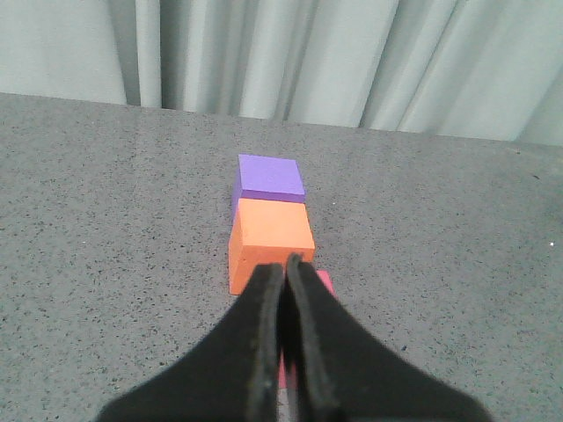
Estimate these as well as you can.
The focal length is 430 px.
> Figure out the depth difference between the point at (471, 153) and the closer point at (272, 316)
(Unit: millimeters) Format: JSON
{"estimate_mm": 602}
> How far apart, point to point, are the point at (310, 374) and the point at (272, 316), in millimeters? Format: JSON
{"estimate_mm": 21}
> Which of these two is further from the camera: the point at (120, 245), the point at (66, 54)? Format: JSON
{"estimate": "point at (66, 54)"}
